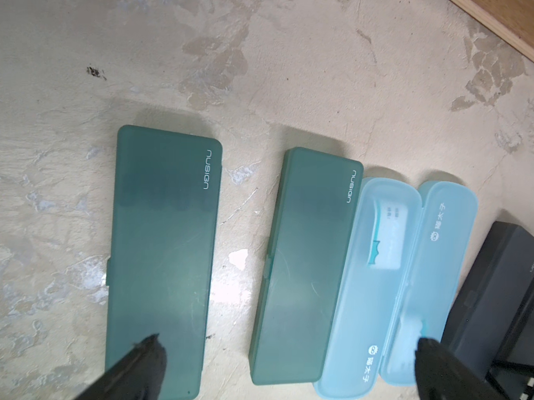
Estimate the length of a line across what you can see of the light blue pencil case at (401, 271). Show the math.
True span ≈ 19.9 cm
Edge pixels: (376, 378), (422, 184)
Span in pixels = sqrt((422 - 376)^2 + (378 - 184)^2) = 199 px
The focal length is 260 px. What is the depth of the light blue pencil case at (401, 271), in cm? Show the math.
Distance from the camera = focal length * true span / span in pixels = 260 * 19.9 / 199 = 26.0 cm
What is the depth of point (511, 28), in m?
0.27
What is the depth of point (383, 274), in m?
0.26
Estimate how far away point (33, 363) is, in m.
0.20
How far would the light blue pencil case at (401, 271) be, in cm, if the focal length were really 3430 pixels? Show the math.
Distance from the camera = focal length * true span / span in pixels = 3430 * 19.9 / 199 = 343.0 cm
